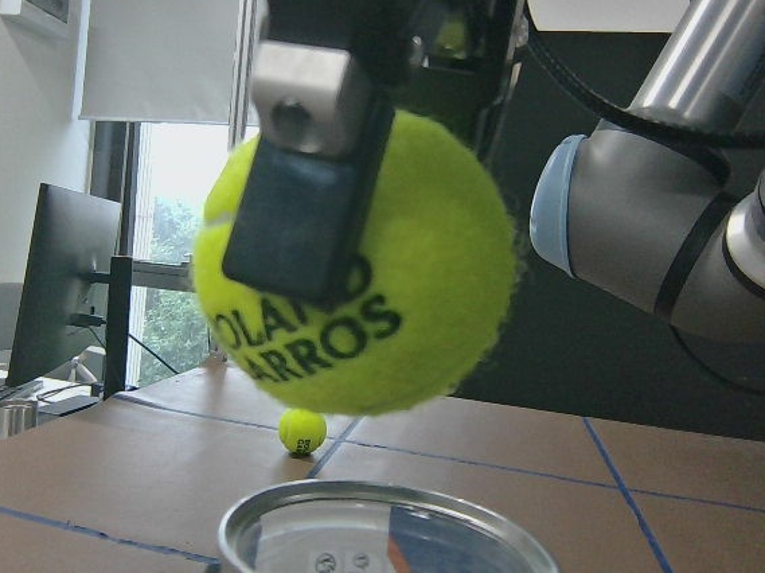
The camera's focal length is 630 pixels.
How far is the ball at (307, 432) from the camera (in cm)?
85.3
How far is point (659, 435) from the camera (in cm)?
115.1
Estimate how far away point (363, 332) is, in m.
0.171
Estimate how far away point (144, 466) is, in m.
0.775
